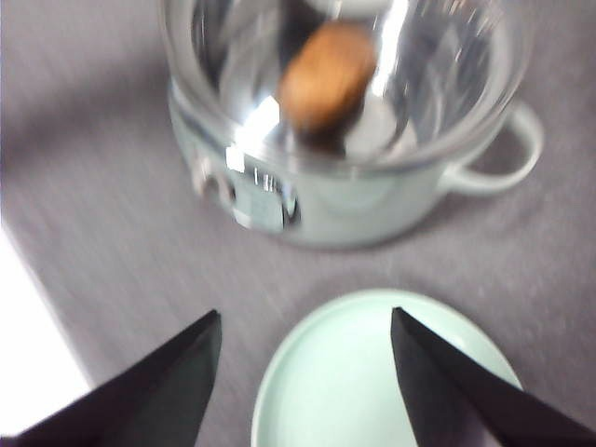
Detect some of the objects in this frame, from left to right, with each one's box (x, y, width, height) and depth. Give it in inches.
- light green plate: [251, 290, 270, 157]; 12.7 in
- brown potato: [278, 21, 98, 112]; 12.2 in

